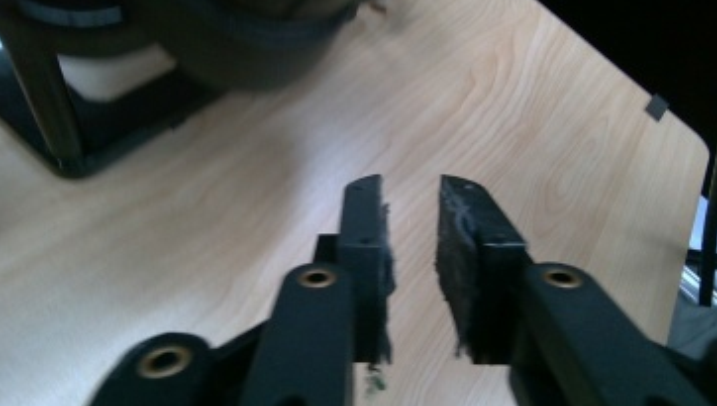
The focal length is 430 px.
Q1. Camera-wise, pixel [321, 292] or pixel [143, 296], which is closer?
A1. Pixel [321, 292]

Q2. Estimate the true distance between pixel [622, 292] and pixel [38, 234]. [inches] Roughly is fine. Don't use digits.
A2. Fifteen inches

Q3. Quick one: pixel [622, 292] or pixel [18, 240], which is farther out from the camera?
A3. Pixel [622, 292]

Q4. Pixel [28, 131] is it farther from camera than pixel [618, 224]? Answer yes or no.
A4. No

Q5. How far off is pixel [38, 234] from whoever took this picture (inches)? Roughly is fine. Don't use digits.
A5. Eight inches

Q6. what's the real distance pixel [321, 292] to pixel [143, 296]
[inches] Roughly is fine. Don't use digits.
A6. Seven inches

Q7. Tell me how far it is between pixel [618, 224] and pixel [28, 131]. [inches] Roughly is fine. Don't use digits.
A7. Seventeen inches

